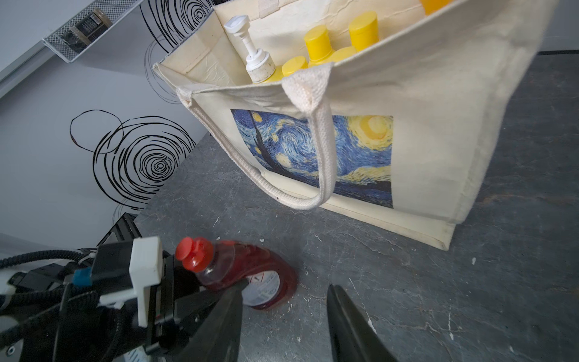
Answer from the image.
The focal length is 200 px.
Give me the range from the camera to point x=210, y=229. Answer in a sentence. Point x=210, y=229 sits about 0.485 m away.
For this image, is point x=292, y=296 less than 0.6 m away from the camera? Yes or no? Yes
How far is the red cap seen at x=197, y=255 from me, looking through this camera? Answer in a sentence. Its depth is about 0.195 m.
